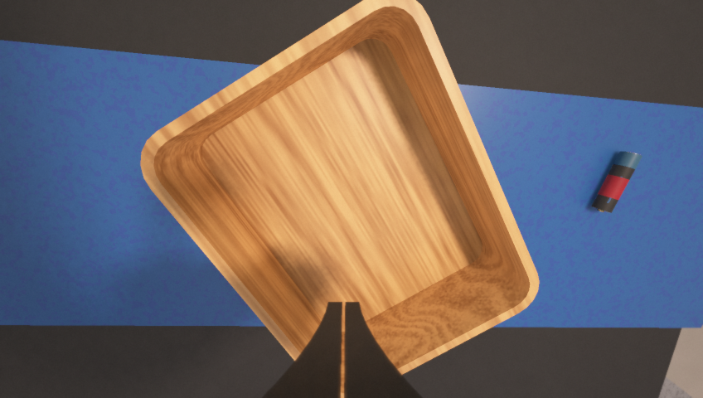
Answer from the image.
Measured from the camera, the battery at (616,181) is 23.4 cm away.
Measured from the camera, the bin at (350,190) is 22.6 cm away.
Measured from the camera, the spot at (390,313) is 25.2 cm away.
Measured from the camera, the spot at (414,224) is 23.9 cm away.
Measured from the camera, the spot at (656,277) is 28.0 cm away.
Measured from the camera, the spot at (24,199) is 21.0 cm away.
The distance between the lens and the spot at (277,31) is 19.4 cm.
The z-distance from the camera to the spot at (104,201) is 21.5 cm.
